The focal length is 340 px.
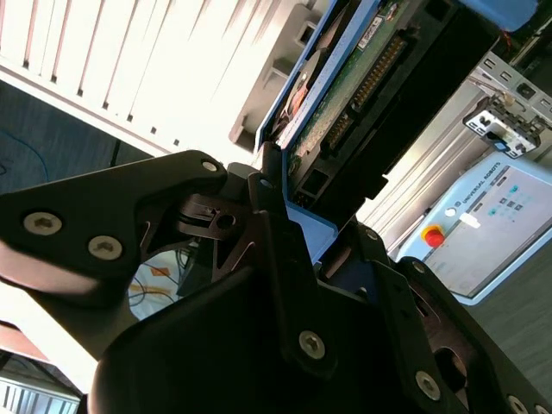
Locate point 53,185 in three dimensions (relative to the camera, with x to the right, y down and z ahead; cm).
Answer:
(-5.0, -0.5, 7.7)

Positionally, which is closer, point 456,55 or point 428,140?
point 456,55

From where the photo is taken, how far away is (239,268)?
89 millimetres

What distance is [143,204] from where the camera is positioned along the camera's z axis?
0.086 metres

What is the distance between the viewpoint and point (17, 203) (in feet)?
0.226

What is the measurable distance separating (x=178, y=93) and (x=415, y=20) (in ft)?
1.528

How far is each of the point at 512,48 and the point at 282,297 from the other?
0.377 m

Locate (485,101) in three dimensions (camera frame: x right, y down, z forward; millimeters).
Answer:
(234, -116, 377)

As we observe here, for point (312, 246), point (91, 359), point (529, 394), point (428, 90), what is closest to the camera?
point (91, 359)

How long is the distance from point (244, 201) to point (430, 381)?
0.072m

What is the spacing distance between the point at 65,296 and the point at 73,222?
0.015 meters

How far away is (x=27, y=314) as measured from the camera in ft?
0.221

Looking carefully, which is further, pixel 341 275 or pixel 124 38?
pixel 124 38

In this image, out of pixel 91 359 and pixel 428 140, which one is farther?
pixel 428 140

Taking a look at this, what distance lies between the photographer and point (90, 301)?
0.067 metres

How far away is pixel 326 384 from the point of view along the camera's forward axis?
0.068m

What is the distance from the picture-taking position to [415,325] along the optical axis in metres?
0.088

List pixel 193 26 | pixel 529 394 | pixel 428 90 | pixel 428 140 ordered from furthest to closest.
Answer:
pixel 428 140, pixel 193 26, pixel 428 90, pixel 529 394

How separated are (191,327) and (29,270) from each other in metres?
0.032

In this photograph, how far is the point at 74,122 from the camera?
1397 millimetres

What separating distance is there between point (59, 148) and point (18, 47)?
1131mm

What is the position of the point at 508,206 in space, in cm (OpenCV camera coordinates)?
(38.8, 0.3, 56.3)

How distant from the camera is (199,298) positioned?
73mm
